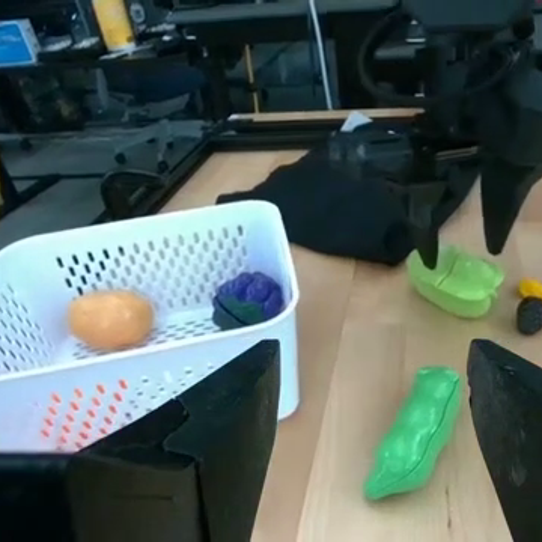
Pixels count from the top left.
The width of the green pea pod at (417,434) is 1.1 inches.
The black cloth at (350,204) is at a depth of 19.4 inches.
The longest visible dimension of the green pea pod at (417,434) is 3.2 inches.
